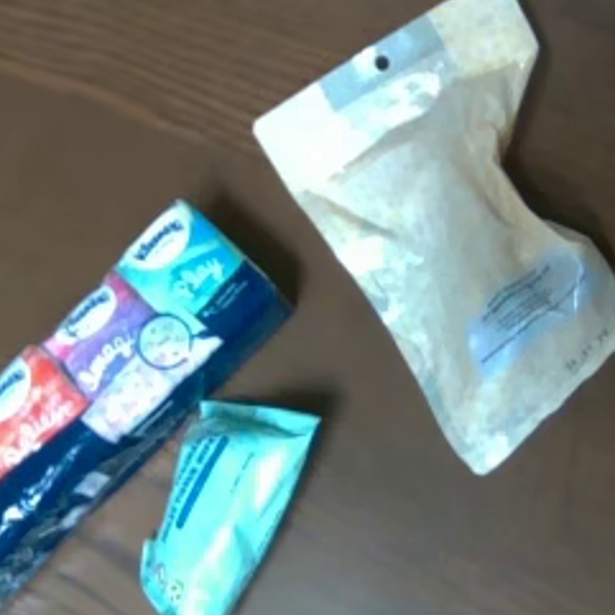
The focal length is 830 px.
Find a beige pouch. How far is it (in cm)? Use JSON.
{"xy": [493, 289], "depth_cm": 40.2}
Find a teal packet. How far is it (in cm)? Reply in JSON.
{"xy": [246, 447], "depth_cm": 39.8}
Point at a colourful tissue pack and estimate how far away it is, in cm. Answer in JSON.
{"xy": [85, 404], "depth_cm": 40.4}
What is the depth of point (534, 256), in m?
0.39
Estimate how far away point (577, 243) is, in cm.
37.8
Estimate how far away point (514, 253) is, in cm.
39.7
